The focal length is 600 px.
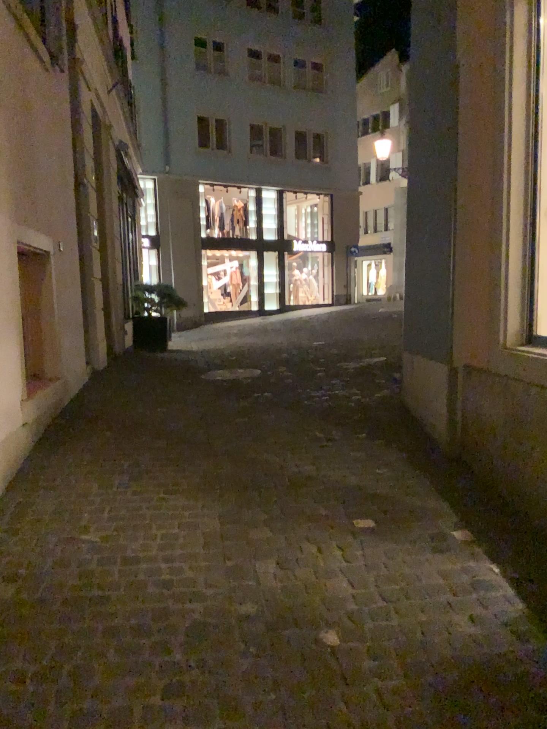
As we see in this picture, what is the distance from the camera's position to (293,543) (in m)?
2.89

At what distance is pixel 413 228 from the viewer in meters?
4.60

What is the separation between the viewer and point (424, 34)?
428cm

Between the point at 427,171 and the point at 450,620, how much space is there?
3180mm

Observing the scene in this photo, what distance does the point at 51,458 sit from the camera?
3.89 m

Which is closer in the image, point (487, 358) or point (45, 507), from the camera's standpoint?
point (45, 507)

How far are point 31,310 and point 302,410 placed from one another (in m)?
2.22

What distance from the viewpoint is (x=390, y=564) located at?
106 inches

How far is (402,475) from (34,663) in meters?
2.29

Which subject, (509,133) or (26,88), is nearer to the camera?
(509,133)

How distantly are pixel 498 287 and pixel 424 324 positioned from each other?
1181 mm

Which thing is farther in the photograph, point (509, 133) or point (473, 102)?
point (473, 102)

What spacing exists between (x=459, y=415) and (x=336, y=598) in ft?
5.94

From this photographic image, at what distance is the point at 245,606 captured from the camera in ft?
7.90

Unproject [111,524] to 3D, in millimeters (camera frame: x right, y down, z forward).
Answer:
(-816, 848, 3053)

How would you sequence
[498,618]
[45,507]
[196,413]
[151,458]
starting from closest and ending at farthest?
[498,618] < [45,507] < [151,458] < [196,413]

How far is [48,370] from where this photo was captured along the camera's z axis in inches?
178

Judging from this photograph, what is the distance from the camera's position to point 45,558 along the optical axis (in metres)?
2.71

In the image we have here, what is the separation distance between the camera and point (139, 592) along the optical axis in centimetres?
248

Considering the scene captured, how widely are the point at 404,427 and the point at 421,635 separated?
2398 millimetres

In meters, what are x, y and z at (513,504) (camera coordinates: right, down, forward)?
(1.25, 0.77, 3.14)

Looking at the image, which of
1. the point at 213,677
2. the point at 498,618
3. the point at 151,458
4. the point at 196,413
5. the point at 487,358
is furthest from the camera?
the point at 196,413

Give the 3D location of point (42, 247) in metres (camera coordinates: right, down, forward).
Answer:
(-1.68, -0.79, 4.41)
